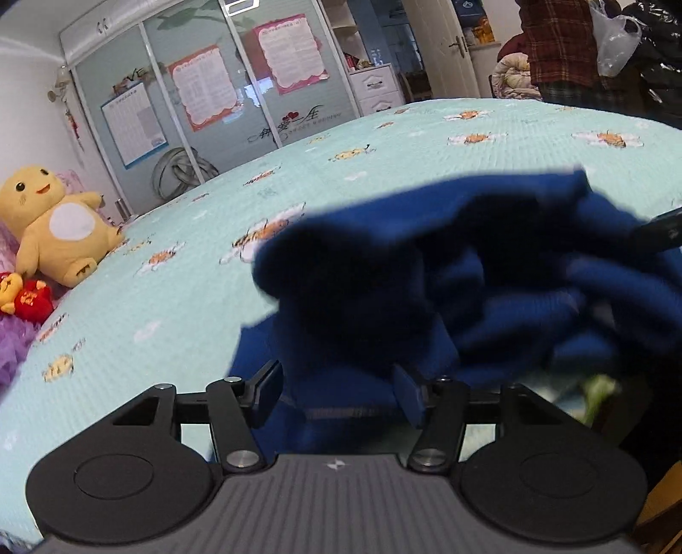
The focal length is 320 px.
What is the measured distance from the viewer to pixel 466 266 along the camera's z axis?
166mm

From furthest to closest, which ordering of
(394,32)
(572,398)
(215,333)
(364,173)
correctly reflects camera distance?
(394,32) → (364,173) → (215,333) → (572,398)

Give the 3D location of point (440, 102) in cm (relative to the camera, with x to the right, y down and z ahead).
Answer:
(52.3, -93.6, 133.1)

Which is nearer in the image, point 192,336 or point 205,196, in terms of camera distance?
point 192,336

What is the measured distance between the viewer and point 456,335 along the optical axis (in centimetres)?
17.3

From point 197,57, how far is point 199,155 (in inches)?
32.44

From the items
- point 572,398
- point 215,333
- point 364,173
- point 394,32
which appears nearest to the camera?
point 572,398

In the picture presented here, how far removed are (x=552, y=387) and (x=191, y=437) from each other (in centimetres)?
25.9

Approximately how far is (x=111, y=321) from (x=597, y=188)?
2.605ft

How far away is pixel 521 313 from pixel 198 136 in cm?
256.2

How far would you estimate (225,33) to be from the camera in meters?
1.722

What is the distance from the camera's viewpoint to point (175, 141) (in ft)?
6.728

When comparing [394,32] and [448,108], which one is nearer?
[448,108]

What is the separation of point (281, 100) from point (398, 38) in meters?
3.057

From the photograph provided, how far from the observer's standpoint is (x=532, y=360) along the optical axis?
0.160m

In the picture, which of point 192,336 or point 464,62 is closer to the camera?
point 192,336

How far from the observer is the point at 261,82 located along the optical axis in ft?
6.582

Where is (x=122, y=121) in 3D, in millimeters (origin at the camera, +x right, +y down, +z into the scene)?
(-1682, -1316, 1815)

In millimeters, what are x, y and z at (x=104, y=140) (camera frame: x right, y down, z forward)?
(-1853, -1187, 1831)

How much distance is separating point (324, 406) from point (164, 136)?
8.495 feet

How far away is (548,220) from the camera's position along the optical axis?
0.157 m

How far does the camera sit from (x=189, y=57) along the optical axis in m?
1.755

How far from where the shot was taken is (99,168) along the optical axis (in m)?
1.845
